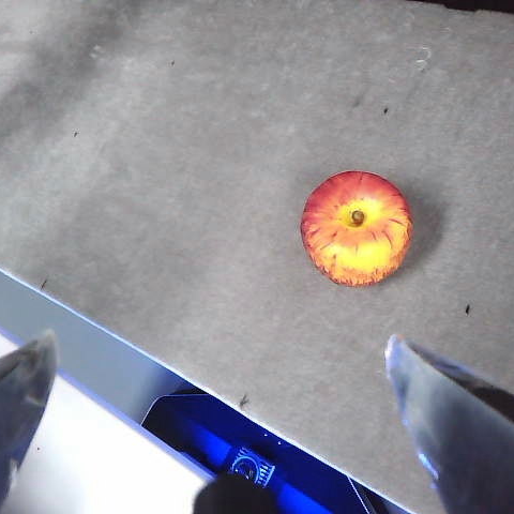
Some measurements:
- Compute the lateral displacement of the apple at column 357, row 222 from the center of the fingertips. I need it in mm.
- Right by 82 millimetres.
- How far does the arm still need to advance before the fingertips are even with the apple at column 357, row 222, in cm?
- About 17.0 centimetres.
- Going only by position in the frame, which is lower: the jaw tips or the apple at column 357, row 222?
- The jaw tips.
